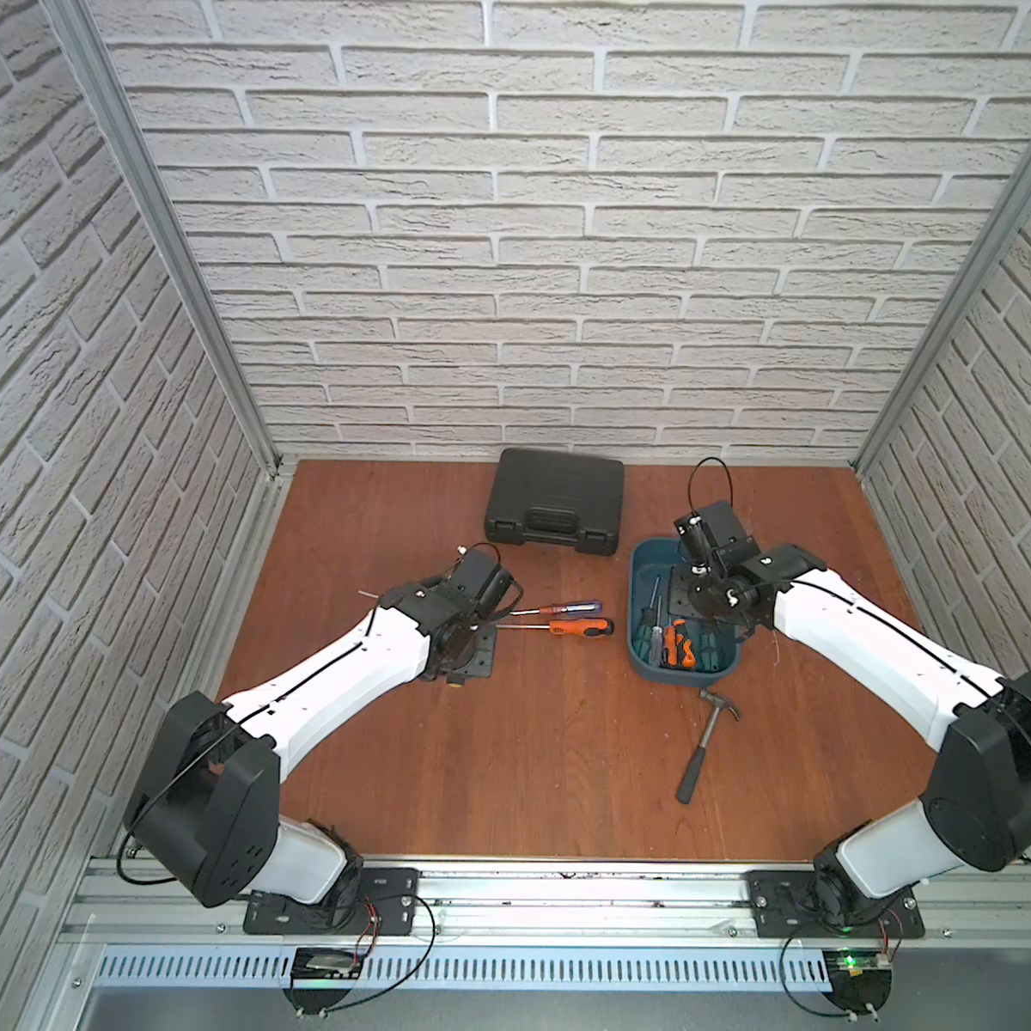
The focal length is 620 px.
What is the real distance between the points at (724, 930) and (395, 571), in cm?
69.5
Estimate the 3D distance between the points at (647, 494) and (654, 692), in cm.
40.4
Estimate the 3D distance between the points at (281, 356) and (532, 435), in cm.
47.4
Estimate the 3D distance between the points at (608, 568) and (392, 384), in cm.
51.2
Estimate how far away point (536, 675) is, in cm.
95.2
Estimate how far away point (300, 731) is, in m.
0.461
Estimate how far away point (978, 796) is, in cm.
43.9
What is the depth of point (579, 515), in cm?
107.3
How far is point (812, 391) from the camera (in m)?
1.147
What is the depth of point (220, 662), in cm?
98.0
